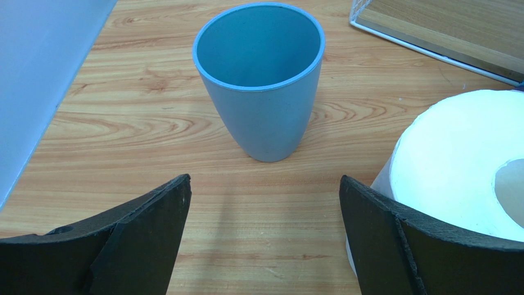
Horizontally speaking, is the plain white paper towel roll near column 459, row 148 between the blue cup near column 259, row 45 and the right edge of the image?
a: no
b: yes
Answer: b
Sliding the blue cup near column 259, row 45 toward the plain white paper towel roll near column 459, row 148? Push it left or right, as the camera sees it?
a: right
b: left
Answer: a
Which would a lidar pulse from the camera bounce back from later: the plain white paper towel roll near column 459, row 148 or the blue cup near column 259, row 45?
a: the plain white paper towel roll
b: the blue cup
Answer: b
